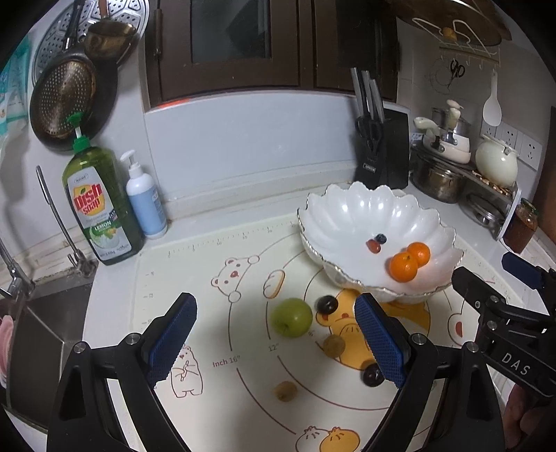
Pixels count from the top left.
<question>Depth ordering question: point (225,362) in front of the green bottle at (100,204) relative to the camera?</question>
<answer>yes</answer>
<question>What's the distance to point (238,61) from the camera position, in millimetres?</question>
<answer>365mm</answer>
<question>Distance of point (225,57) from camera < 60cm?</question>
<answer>yes</answer>
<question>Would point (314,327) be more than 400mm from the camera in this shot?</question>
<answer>no</answer>
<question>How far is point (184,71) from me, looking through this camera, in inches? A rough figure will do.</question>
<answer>13in</answer>
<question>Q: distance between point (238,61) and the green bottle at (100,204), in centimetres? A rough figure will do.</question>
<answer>42cm</answer>
